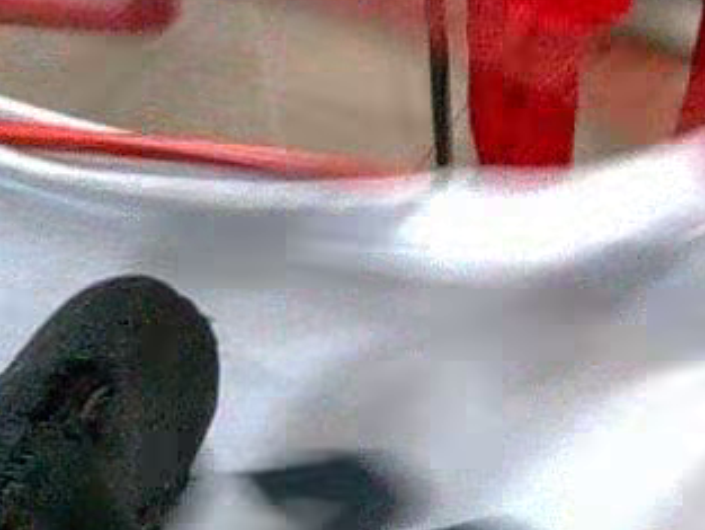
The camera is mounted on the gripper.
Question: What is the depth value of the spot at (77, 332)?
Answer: Approximately 8.5 cm.

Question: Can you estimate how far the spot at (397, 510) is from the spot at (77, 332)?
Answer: Approximately 14.5 cm.

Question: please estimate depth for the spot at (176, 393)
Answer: Approximately 9.4 cm.

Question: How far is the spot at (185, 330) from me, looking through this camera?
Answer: Approximately 9.9 cm.

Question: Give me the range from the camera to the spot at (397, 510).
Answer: Approximately 21.5 cm.

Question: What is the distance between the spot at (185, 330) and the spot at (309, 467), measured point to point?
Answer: Approximately 11.3 cm.

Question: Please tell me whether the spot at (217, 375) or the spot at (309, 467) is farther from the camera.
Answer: The spot at (309, 467).

